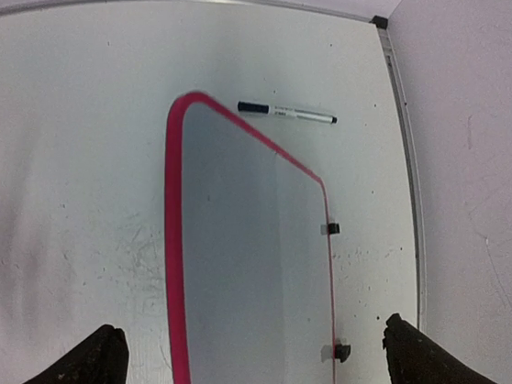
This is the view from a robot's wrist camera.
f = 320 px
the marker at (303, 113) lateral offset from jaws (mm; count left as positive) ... -70
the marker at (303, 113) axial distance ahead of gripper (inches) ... 15
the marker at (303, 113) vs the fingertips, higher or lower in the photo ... higher
